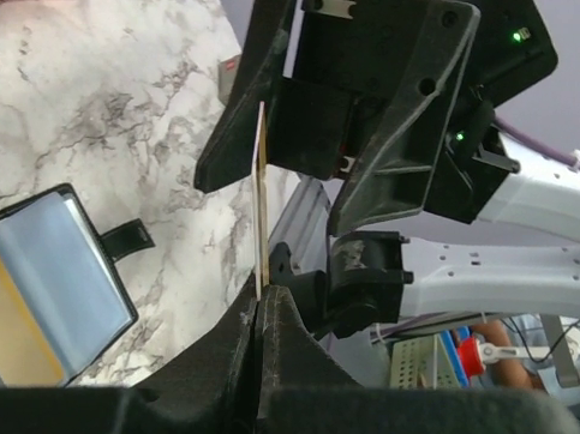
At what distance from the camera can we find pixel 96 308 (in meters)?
0.32

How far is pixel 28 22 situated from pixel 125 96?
9.3 cm

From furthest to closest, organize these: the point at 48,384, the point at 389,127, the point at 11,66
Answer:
the point at 11,66 → the point at 48,384 → the point at 389,127

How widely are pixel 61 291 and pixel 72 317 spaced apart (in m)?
0.02

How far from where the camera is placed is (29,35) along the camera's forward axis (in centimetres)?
34.6

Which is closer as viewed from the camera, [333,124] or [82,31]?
[333,124]

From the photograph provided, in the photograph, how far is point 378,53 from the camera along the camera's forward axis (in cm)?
26.2

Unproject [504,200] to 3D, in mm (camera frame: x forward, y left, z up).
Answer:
(385, -159, 12)

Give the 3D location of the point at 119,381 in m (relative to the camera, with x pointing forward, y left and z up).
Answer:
(0.332, 0.110, -0.107)

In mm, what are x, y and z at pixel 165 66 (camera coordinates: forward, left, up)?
(500, 119, 144)

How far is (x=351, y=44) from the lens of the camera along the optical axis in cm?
26.7

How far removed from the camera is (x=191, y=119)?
20.34 inches

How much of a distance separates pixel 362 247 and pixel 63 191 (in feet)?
0.87

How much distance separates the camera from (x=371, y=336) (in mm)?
850

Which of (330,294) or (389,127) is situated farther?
(330,294)

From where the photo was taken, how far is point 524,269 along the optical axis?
45.7 cm

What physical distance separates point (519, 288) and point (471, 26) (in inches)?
11.43

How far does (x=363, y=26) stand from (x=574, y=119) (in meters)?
0.52

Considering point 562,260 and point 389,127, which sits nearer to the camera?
point 389,127

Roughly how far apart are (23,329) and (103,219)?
11.1cm

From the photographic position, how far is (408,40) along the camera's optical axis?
0.835ft

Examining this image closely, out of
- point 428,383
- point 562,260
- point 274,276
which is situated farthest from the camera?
point 428,383

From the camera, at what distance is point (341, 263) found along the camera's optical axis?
1.579 feet
